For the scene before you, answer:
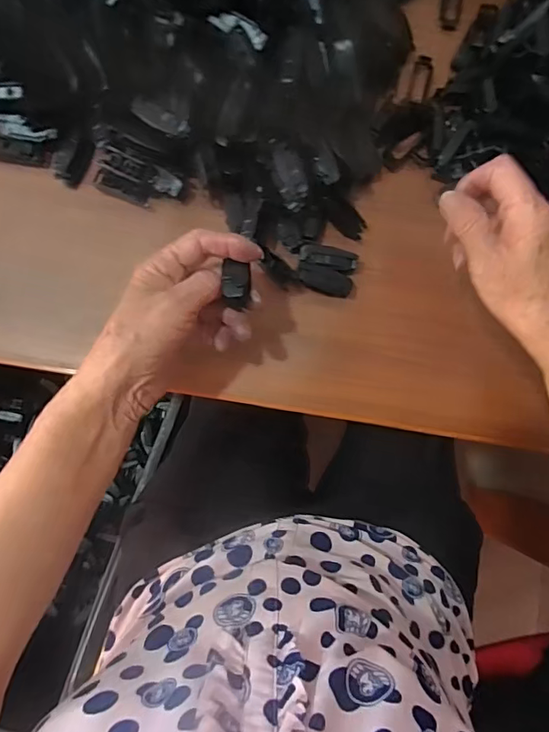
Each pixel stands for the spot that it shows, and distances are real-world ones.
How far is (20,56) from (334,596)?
47.3 cm

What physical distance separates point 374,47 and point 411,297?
0.22 metres

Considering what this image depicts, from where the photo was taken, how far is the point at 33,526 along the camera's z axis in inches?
11.05

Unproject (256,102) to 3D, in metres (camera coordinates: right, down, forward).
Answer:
(-0.014, -0.204, 0.357)

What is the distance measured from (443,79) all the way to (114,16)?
280mm

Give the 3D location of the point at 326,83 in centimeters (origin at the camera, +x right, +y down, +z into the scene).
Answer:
(4.2, -23.0, 37.3)

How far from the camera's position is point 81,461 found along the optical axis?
28.8 centimetres

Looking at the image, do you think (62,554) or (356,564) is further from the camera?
(356,564)

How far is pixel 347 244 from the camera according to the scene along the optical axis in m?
0.40

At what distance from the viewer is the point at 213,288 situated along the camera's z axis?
30.1 centimetres

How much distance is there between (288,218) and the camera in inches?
15.34

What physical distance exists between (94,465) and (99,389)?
52mm

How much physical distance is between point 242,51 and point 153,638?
43.1cm

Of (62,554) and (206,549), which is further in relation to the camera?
(206,549)

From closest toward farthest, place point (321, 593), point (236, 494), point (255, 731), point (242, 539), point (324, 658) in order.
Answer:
point (255, 731) < point (324, 658) < point (321, 593) < point (242, 539) < point (236, 494)

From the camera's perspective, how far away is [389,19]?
1.318ft

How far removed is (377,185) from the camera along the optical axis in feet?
1.33

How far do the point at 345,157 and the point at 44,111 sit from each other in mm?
240

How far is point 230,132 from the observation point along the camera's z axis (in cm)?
36.5

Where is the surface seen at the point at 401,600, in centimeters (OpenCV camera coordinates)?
(11.1, 20.5, 40.5)

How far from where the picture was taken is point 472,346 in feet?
1.32

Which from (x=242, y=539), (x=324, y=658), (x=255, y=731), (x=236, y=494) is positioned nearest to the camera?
(x=255, y=731)

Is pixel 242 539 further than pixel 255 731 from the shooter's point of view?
Yes
